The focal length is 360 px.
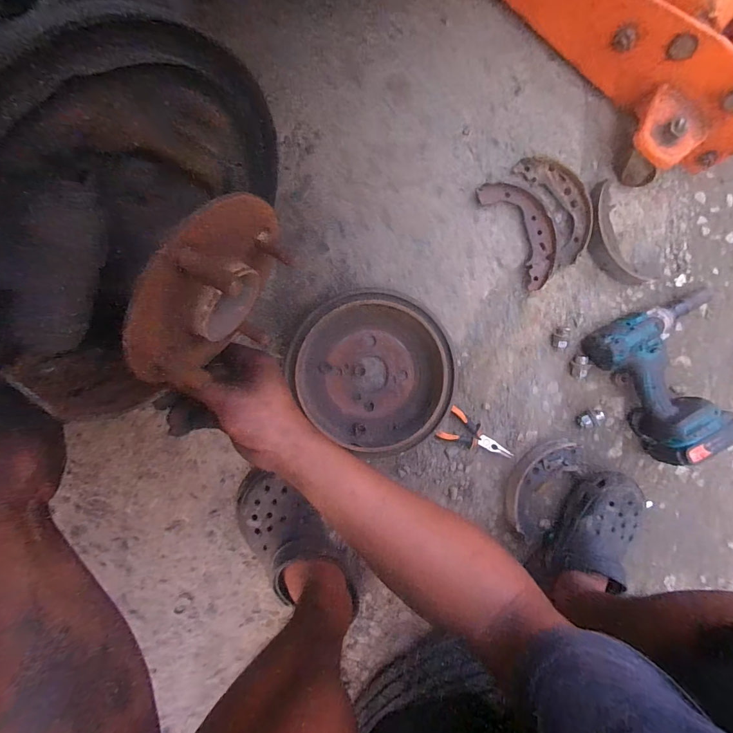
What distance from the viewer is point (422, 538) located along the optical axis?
0.29 m

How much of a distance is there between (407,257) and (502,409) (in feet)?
0.94

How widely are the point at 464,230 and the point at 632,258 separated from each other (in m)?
0.28

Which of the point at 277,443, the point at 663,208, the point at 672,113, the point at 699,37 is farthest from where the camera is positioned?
the point at 663,208

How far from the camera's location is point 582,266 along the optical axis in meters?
0.57

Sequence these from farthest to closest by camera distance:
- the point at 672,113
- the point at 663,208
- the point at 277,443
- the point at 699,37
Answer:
the point at 663,208 → the point at 672,113 → the point at 699,37 → the point at 277,443

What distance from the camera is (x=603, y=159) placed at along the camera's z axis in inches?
22.34

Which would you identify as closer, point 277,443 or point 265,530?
point 277,443

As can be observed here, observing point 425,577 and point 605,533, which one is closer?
point 425,577

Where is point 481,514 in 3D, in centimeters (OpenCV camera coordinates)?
(18.6, 24.1, 58.0)

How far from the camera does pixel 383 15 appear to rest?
0.55 metres

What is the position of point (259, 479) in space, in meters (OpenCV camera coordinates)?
(-0.149, 0.157, 0.500)

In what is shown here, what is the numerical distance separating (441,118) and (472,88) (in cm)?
6.7

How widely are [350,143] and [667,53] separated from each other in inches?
16.49

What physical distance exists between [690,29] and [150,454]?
0.89m

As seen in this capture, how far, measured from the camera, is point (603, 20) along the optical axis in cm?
47.3

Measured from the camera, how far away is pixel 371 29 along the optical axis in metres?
0.55

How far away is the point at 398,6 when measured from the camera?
547mm

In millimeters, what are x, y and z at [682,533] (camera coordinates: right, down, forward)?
(534, 284, 600)

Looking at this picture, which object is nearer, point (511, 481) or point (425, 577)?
point (425, 577)

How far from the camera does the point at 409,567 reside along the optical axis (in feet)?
0.94

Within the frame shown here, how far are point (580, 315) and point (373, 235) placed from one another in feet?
1.18

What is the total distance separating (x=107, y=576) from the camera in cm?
54.5
